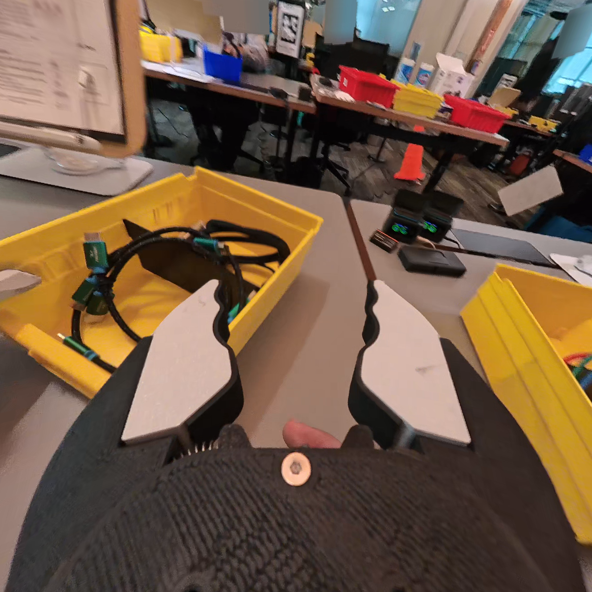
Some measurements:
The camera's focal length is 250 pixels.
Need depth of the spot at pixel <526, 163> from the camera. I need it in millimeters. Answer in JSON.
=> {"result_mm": 4030}
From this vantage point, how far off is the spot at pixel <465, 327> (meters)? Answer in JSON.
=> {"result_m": 0.412}
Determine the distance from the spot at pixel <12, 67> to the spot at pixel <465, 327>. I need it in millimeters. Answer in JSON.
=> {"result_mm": 755}
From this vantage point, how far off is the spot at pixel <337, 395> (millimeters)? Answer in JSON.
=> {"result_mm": 288}
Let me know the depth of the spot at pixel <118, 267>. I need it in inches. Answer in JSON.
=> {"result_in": 10.7}
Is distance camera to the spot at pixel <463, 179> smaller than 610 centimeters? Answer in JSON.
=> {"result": true}
